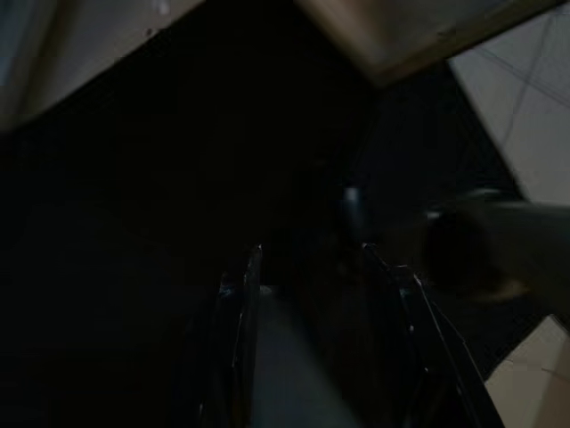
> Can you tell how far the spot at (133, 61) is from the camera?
The camera is 524 mm from the spot at (133, 61).
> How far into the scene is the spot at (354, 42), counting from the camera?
Maybe 592 mm.
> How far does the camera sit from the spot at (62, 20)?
Its depth is about 492 mm.
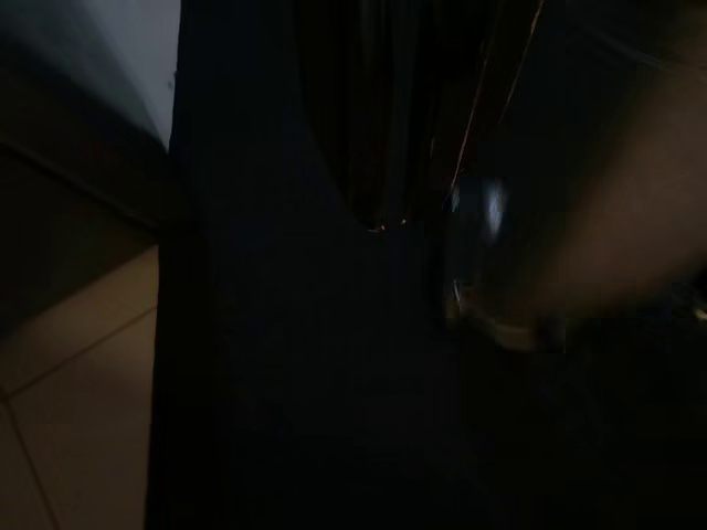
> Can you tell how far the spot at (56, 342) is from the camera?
The camera is 738 mm from the spot at (56, 342).
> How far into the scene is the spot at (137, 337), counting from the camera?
Maybe 728 mm.
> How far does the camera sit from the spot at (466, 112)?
Its depth is about 74 mm.
